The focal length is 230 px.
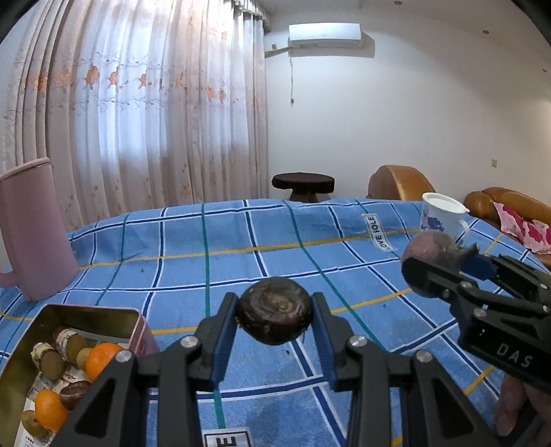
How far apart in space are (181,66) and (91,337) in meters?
1.47

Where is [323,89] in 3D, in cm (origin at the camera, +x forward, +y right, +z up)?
(216.5, 52.8, 150.3)

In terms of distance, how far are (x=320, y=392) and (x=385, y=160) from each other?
2563mm

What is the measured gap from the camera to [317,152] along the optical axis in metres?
2.44

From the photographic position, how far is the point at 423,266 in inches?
4.57

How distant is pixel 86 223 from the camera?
2.472 feet

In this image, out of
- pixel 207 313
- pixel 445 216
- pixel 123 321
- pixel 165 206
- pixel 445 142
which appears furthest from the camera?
pixel 445 142

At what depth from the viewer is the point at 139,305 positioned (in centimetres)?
22.5

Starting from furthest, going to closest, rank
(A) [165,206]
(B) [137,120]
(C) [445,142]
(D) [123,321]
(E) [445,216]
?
(C) [445,142] → (A) [165,206] → (B) [137,120] → (E) [445,216] → (D) [123,321]

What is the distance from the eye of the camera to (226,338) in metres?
0.08

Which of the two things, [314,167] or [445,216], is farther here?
[314,167]

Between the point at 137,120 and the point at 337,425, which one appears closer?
the point at 337,425

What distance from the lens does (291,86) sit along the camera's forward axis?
7.336ft

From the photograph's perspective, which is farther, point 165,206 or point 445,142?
point 445,142

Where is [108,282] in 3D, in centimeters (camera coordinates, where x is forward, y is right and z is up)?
(26.4, -25.2, -8.3)

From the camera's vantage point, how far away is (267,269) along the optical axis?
314 mm

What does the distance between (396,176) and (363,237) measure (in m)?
1.13

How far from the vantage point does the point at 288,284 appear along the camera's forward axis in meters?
0.12

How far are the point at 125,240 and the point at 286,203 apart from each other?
1.004ft

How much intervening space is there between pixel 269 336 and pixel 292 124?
2.59 meters

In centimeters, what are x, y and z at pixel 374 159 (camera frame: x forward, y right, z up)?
(228.0, 109.4, 72.9)

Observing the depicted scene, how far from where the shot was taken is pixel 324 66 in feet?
6.73

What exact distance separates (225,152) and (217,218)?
1568 mm
